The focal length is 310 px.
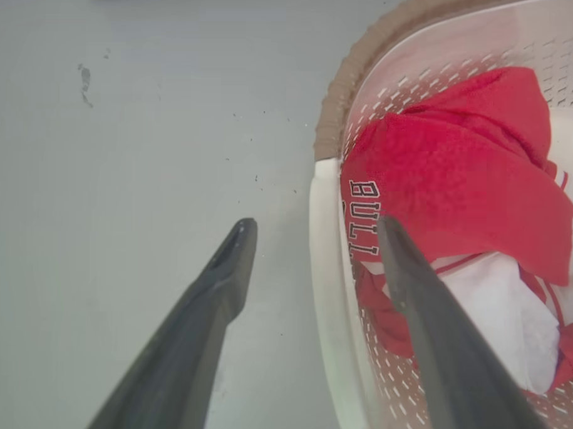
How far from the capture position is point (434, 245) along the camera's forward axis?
0.545ft

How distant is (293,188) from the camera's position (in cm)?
27.3

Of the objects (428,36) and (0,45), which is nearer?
(428,36)

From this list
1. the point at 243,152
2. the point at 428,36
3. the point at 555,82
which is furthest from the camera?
the point at 243,152

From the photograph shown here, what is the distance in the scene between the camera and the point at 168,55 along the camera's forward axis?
29.1 centimetres

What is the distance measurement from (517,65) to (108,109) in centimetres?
33.1

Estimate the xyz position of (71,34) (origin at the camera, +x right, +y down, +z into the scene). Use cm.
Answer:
(-20.5, -17.3, 30.6)

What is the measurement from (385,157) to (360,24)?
15.9 cm

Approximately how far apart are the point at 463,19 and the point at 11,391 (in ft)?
1.527

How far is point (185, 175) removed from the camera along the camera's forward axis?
288 mm

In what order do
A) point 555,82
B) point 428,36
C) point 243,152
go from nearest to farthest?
point 428,36 < point 555,82 < point 243,152

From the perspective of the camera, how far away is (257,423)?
27.5cm

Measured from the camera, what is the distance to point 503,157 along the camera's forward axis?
151mm

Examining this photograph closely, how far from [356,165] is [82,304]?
277 millimetres

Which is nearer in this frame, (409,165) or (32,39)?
(409,165)

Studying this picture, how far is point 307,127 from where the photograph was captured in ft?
0.886

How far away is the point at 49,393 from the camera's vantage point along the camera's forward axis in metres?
0.305

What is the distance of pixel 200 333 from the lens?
0.247ft

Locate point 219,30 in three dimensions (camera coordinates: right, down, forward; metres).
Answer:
(-0.061, -0.169, 0.284)

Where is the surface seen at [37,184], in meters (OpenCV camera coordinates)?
(-0.231, -0.029, 0.309)

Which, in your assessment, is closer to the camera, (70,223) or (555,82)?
(555,82)

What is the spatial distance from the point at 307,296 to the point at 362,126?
15.5 cm

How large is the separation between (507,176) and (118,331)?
328 mm
